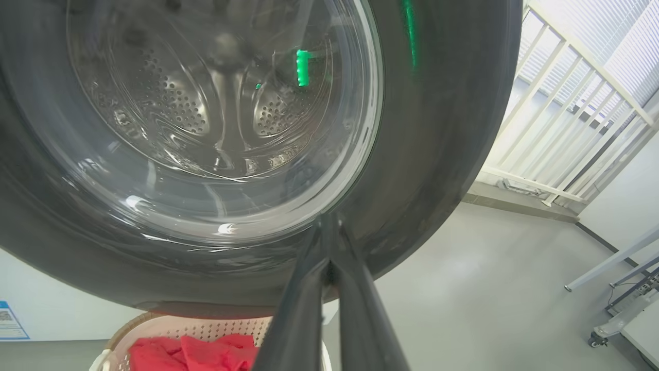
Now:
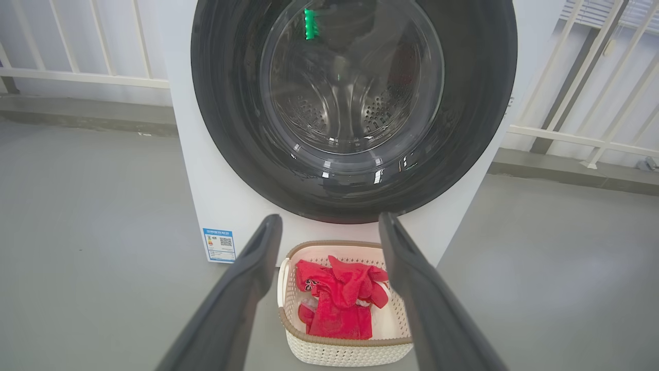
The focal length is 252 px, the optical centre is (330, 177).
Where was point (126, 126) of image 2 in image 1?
out of view
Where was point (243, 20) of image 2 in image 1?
out of view
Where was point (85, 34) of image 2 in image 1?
out of view
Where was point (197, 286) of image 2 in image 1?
out of view
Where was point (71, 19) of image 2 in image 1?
out of view
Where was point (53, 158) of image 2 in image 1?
out of view
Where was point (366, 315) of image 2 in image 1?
out of view
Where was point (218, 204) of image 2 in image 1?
out of view
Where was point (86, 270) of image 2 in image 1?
out of view
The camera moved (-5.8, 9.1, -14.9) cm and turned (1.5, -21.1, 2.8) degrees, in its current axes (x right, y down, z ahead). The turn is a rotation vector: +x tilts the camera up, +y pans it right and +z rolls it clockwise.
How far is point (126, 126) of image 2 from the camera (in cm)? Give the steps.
Same point in image 1: out of view, so can't triangulate
Depth ≈ 117.3 cm
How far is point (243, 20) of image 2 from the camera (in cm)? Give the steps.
Same point in image 1: out of view, so can't triangulate
Depth ≈ 34.1 cm
